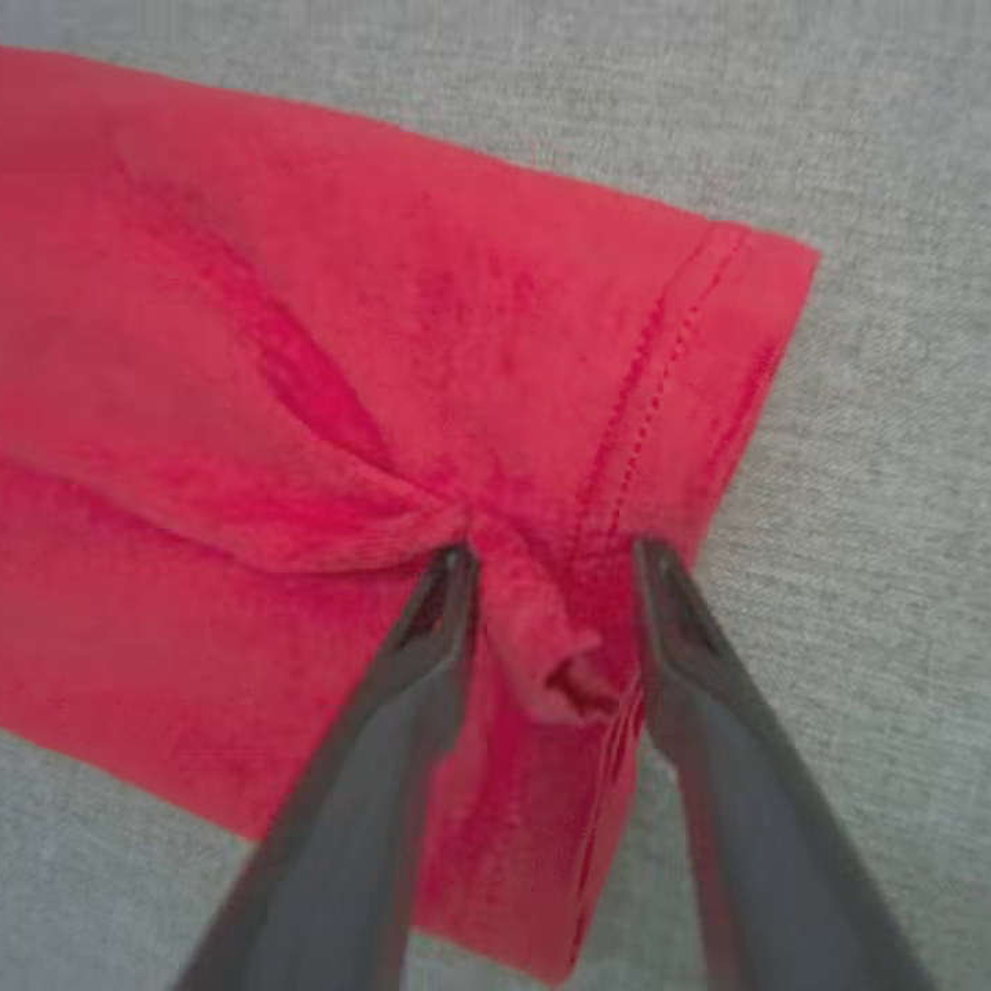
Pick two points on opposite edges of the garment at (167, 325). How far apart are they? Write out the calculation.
True size ≈ 14.1 cm
Opposite edges: (26, 737), (247, 95)
Size in the image = √((247 − 26)² + (737 − 95)²) = 679 px
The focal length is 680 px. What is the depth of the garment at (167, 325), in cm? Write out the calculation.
Distance = focal length × true size / size in the image = 680 × 14.1 / 679 = 14.1 cm
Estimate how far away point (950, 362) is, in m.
0.11
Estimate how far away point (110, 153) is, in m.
0.14
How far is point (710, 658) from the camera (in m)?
0.08
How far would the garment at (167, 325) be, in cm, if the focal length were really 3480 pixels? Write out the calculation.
Distance = focal length × true size / size in the image = 3480 × 14.1 / 679 = 72.3 cm
